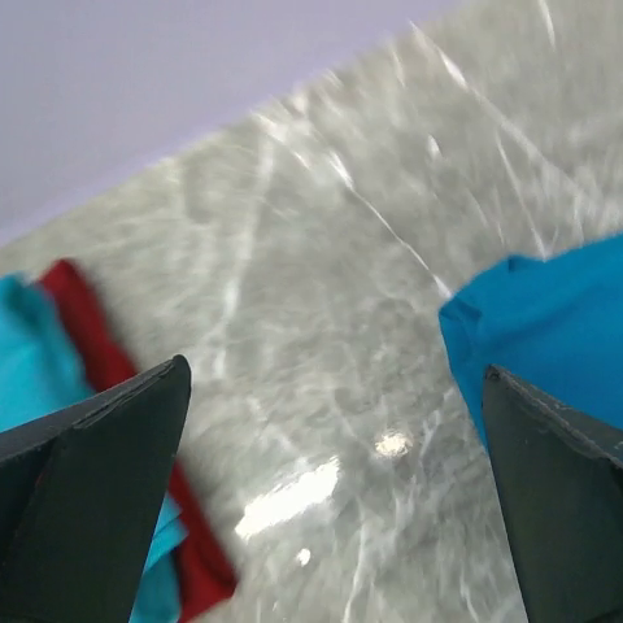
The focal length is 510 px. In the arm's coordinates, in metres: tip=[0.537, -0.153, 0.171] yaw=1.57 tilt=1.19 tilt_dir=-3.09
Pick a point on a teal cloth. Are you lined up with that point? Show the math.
Teal cloth: at (11, 364)
Going straight down, the gripper lands at: (379, 423)
Error right in the image ≈ -0.176 m
Error up in the image ≈ 0.022 m
Image right, in the arm's axes = (cos(yaw), sin(yaw)) = (cos(1.57), sin(1.57)) = (0.001, 1.000)
Image up, in the arm's axes = (-sin(yaw), cos(yaw)) = (-1.000, 0.001)
Move = error right × image right + error up × image up = -0.176 × (0.001, 1.000) + 0.022 × (-1.000, 0.001) = (-0.022, -0.176) m
New position = tip + move = (0.537, -0.153) + (-0.022, -0.176) = (0.515, -0.329) m
Length of the move = √((-0.022)² + (-0.176)²) = 0.177 m
Lined up (within 0.02 m)? 0.177 ≥ 0.02, so no
